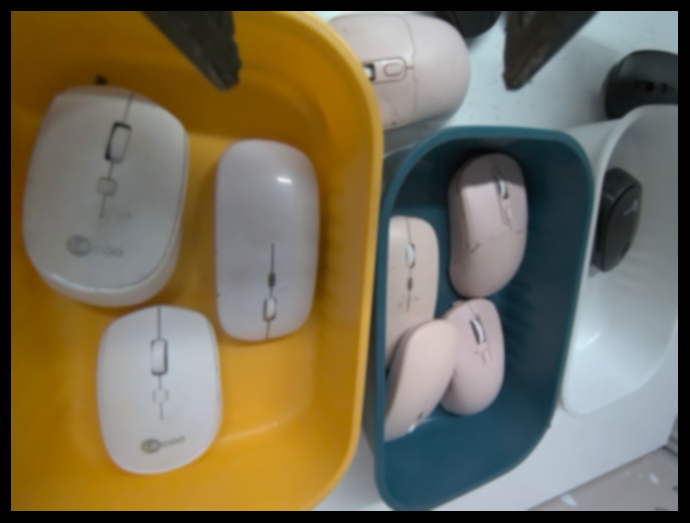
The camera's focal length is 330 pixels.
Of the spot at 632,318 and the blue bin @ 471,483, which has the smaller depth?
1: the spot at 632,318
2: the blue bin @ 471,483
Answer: 2
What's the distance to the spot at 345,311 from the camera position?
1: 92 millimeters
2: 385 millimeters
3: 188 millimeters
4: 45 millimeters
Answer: 3
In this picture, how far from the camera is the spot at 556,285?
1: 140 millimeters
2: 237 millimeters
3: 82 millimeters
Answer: 2
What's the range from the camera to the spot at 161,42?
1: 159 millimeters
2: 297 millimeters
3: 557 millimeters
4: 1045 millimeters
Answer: 1
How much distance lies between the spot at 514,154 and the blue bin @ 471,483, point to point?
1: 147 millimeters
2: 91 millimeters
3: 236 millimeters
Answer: 3
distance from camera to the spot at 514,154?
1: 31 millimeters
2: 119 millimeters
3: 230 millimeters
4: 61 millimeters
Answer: 3
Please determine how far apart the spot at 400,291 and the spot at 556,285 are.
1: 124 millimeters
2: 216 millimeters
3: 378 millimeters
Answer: 1
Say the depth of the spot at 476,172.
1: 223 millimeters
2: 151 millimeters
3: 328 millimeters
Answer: 1
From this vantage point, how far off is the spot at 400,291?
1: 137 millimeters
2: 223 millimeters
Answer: 2
